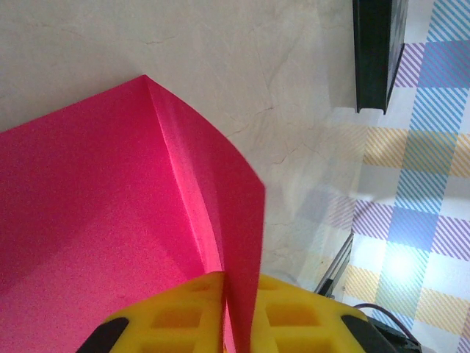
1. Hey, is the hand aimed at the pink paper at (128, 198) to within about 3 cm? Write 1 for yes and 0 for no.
0
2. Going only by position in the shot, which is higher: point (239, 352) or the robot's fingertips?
the robot's fingertips
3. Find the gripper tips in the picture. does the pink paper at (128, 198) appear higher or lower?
higher
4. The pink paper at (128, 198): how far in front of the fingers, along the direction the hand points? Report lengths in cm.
3.4 cm
